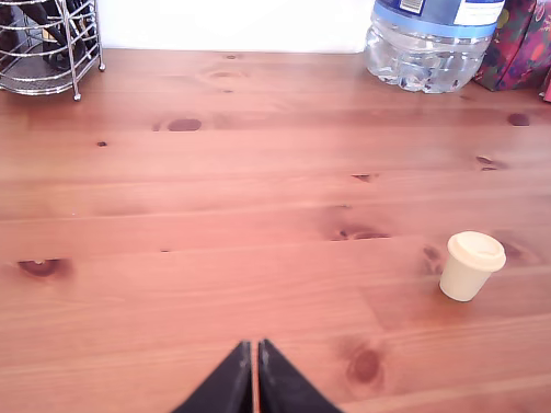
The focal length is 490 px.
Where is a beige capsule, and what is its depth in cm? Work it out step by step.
Pixel: (471, 264)
Edges: (440, 289), (491, 237)
Span in the image = √((491 − 440)² + (289 − 237)²) = 73 px
Real span ≈ 4.9 cm
Depth = focal length × real span ÷ span in the image = 490 × 4.9 ÷ 73 = 32.9 cm
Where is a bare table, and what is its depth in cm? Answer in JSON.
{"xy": [155, 287], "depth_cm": 34.1}
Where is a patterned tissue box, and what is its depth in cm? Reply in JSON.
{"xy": [536, 35], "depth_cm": 63.0}
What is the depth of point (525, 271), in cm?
38.9
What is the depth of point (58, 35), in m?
0.510
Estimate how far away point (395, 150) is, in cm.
52.2
